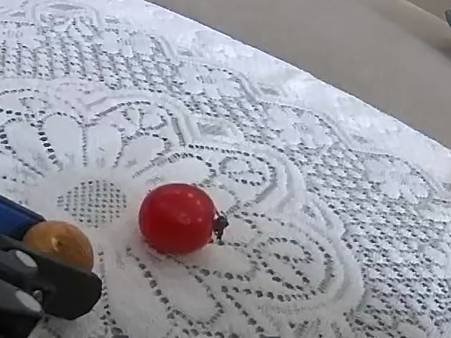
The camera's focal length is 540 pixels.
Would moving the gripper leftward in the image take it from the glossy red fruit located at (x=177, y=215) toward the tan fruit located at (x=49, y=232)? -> Yes
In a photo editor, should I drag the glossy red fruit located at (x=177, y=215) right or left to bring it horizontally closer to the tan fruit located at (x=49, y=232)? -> Left
